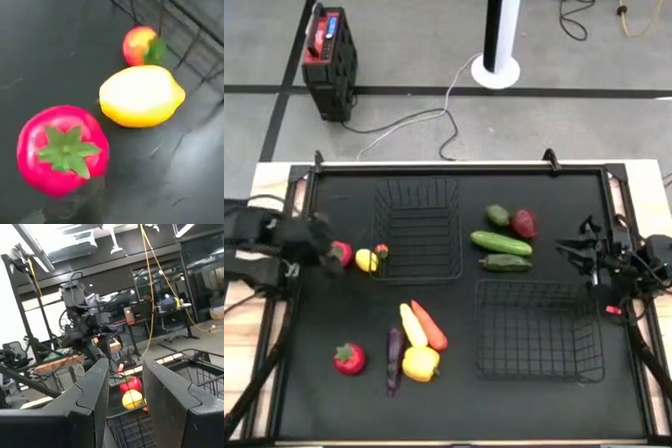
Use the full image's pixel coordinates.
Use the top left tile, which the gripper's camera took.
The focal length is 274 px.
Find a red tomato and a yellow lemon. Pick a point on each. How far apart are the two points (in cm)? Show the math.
Red tomato: at (62, 148), depth ≈ 18.8 cm
Yellow lemon: at (141, 95), depth ≈ 21.3 cm
Gap across the image ≈ 6.8 cm
Depth gap = 21.3 - 18.8 = 2.5 cm
Distance = √(gap across the image² + depth gap²) = √(6.8² + 2.5²) = 7.2 cm
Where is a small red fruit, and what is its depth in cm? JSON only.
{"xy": [143, 44], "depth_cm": 22.9}
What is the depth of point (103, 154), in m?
0.202
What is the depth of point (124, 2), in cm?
26.1
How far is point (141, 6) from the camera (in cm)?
26.3
